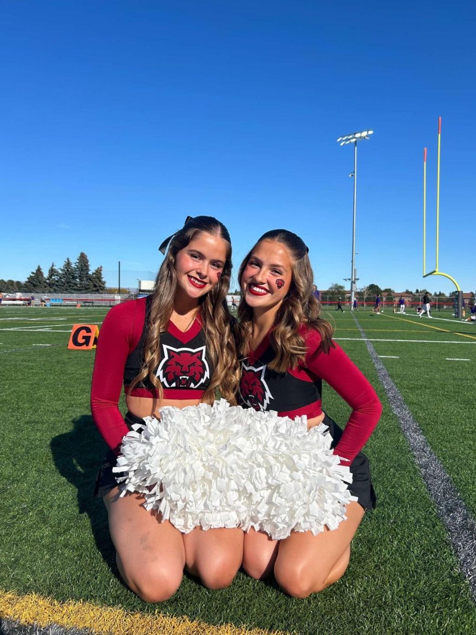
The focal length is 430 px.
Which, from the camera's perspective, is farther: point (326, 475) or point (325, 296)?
point (325, 296)

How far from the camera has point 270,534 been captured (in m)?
1.68

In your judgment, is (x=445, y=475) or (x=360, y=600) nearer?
(x=360, y=600)

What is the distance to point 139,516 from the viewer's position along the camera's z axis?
1.73 metres

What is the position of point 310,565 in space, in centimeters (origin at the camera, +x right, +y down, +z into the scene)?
(27, 91, 157)

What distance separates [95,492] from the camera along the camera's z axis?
6.58 feet

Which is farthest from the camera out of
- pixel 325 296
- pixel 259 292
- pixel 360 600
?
pixel 325 296

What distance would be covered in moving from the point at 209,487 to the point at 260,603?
447 millimetres

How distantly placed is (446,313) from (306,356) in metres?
33.9

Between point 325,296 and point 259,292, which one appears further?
point 325,296

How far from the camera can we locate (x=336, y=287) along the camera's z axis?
61301 mm

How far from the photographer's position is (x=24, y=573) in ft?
5.58

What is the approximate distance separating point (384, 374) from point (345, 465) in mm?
4327

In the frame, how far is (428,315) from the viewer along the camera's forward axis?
25973 mm

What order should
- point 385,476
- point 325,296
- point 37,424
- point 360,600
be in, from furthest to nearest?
point 325,296
point 37,424
point 385,476
point 360,600

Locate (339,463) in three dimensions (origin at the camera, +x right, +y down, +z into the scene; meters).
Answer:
(0.42, 0.61, 1.78)

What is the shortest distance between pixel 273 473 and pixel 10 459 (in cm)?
211

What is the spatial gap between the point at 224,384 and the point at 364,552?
0.96 m

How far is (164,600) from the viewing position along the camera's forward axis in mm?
1575

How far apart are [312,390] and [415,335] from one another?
1073cm

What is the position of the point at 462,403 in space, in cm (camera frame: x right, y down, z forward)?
(230, 88, 440)

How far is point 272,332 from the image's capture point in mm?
2044

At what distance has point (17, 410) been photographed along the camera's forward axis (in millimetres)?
4019
